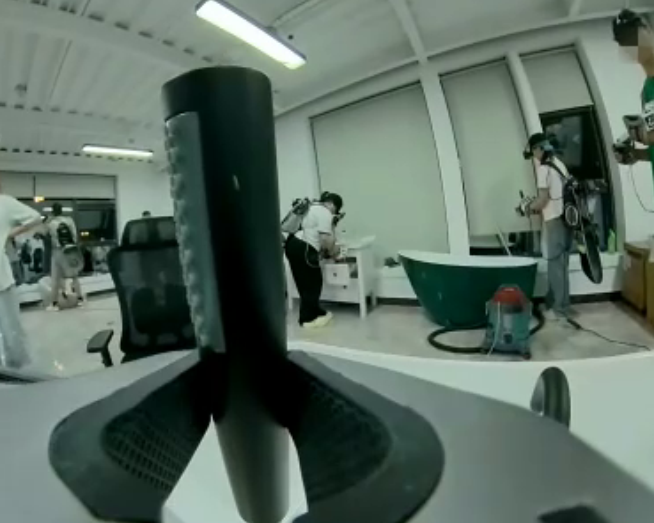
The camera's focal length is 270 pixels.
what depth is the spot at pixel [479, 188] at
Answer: It's roughly 2.80 m from the lens.
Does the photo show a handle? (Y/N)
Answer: Y
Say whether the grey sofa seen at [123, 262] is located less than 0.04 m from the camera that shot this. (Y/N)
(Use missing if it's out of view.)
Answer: missing
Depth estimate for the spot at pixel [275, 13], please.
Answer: Close to 1.68 m.
